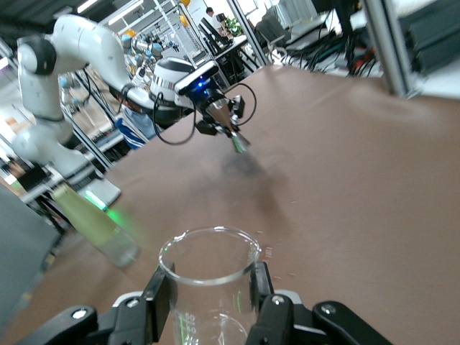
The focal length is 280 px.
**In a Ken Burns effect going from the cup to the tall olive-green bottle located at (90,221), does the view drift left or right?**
left

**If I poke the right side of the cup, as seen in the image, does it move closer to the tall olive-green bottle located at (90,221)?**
yes

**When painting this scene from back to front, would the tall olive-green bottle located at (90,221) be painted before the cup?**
yes

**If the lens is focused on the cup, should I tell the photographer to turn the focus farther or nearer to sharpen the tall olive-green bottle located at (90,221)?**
farther

